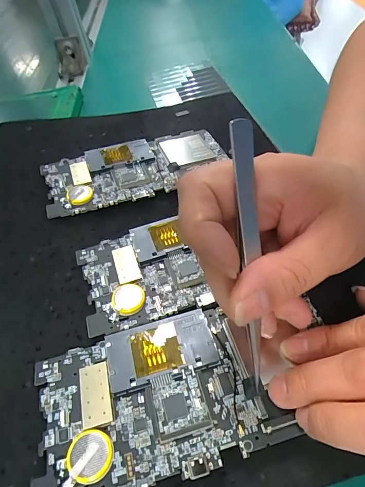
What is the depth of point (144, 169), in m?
0.277
